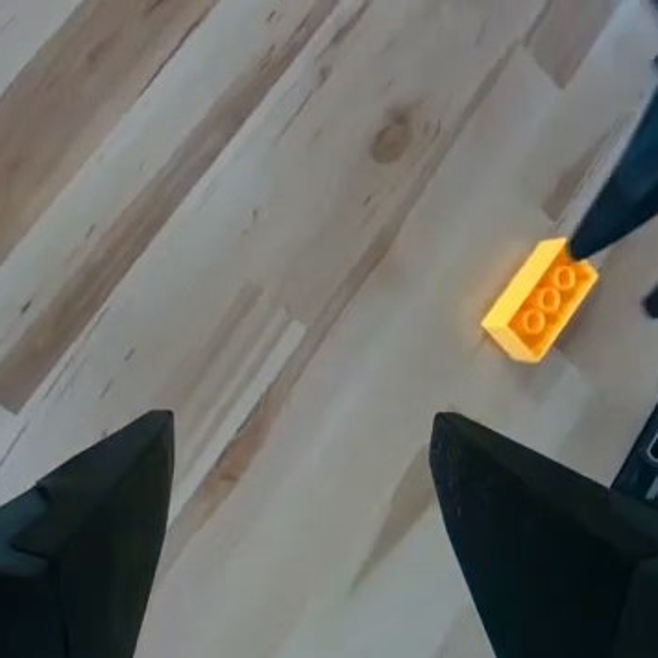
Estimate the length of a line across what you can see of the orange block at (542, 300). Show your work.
Actual size ≈ 3.6 cm
Endpoints: (514, 280), (567, 319)
Size in pixels = sqrt((567 - 514)^2 + (319 - 280)^2) = 66 px
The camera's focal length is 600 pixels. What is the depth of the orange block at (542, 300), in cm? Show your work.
Distance from the camera = focal length * actual size / size in pixels = 600 * 3.6 / 66 = 32.7 cm
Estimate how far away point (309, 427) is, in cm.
30.6
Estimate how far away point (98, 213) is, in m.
0.268
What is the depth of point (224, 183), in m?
0.286
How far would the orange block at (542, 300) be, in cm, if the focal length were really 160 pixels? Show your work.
Distance from the camera = focal length * actual size / size in pixels = 160 * 3.6 / 66 = 8.7 cm
